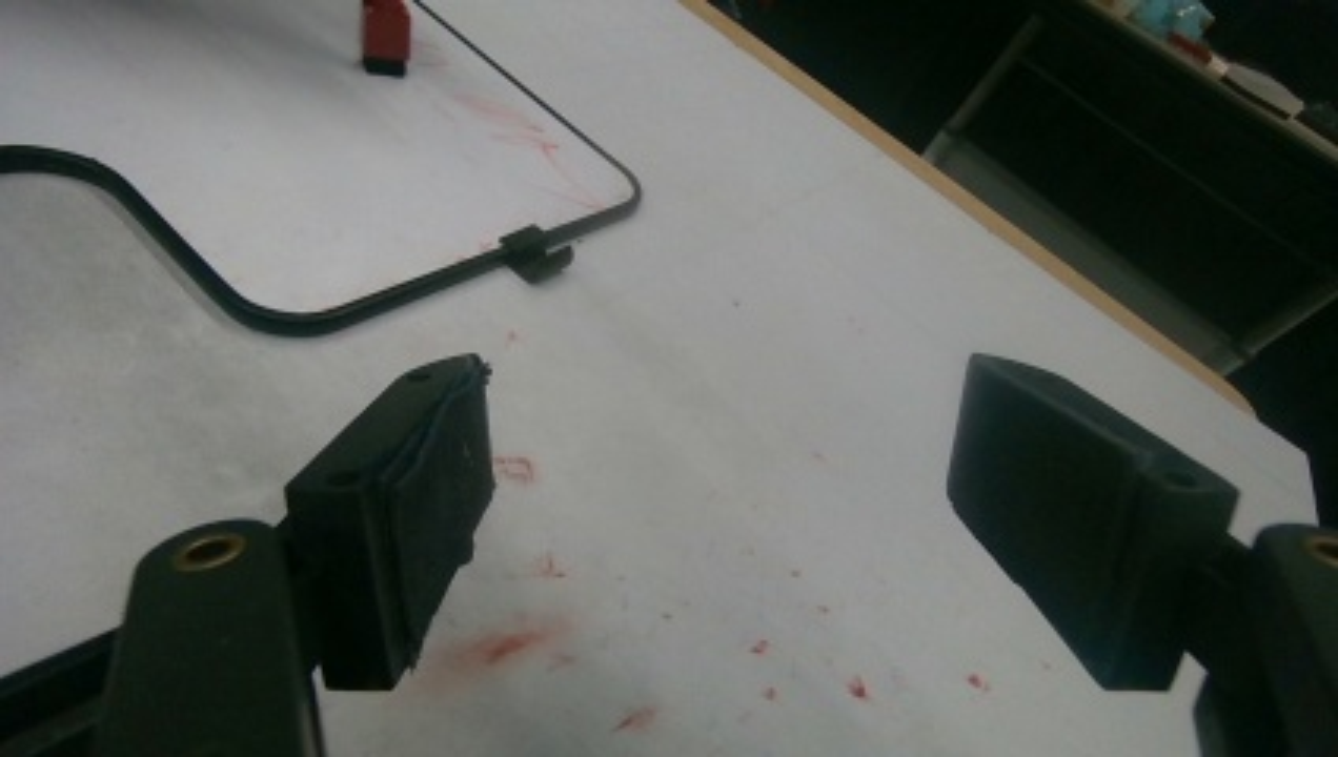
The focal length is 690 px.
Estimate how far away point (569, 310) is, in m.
0.22
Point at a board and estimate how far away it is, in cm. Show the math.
Location: (238, 156)
Edge pixels: (86, 156), (597, 156)
Size in pixels = 597 - 86 = 511 px
Physical size ≈ 16.5 cm
Depth = focal length · physical size / size in pixels = 690 · 16.5 / 511 = 22.3 cm
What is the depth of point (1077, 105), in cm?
148.3
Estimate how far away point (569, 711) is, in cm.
14.1
